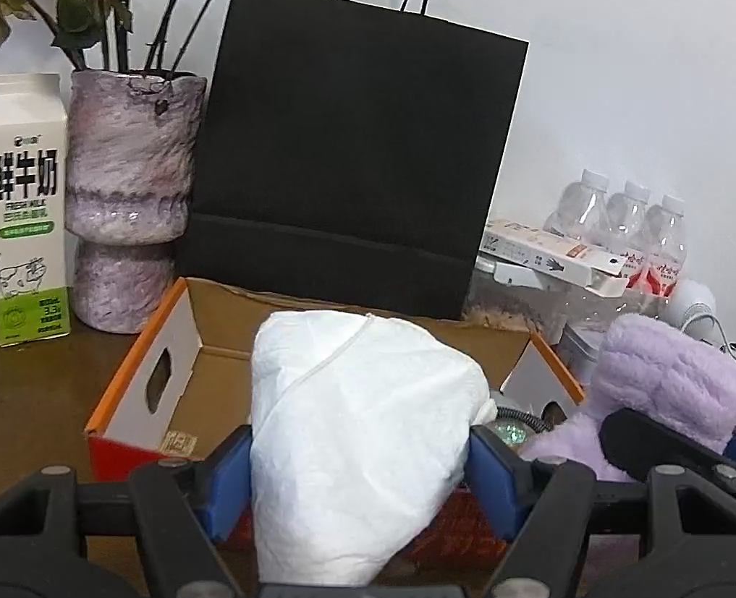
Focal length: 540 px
Can you tell how far the box at (150, 379) is from the camera? Roughly is fine. Write numbers in words. thirty-four centimetres
Pixel (525, 350) further away than pixel (106, 124)? Write 1 for yes and 0 for no. 1
Is distance camera to pixel (673, 145) smaller than 110 centimetres? Write 1 for yes and 0 for no. 1
Which is closer: pixel (289, 346), pixel (411, 276)? pixel (289, 346)
What's the range from the camera to pixel (449, 199)? Roughly is fine. Write numbers in words. forty-five centimetres
how far away is pixel (176, 138) from the camera in this shot
Roughly is fine. Write numbers in words. forty-two centimetres
